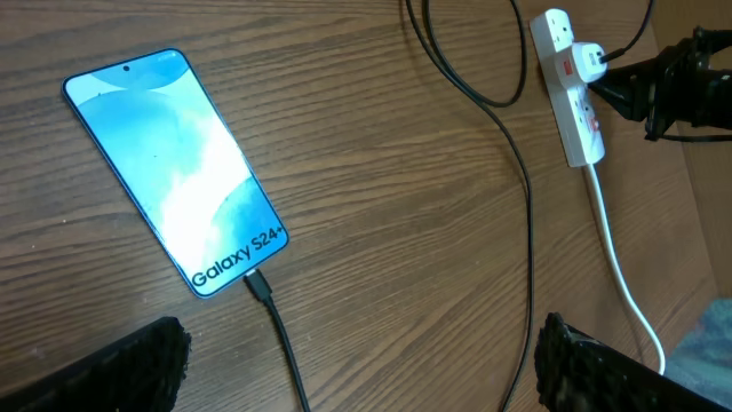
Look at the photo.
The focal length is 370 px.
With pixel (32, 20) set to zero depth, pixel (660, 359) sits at 31.4 centimeters.
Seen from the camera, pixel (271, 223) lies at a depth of 27.2 centimeters.
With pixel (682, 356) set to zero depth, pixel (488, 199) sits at -31.8 centimeters.
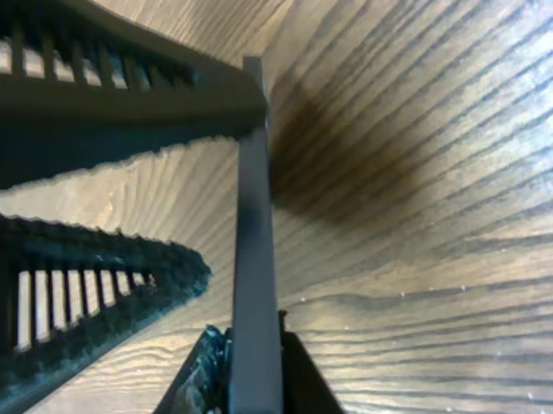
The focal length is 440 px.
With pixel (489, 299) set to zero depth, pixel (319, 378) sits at -7.3 centimeters.
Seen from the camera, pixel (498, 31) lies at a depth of 13.0 centimeters.
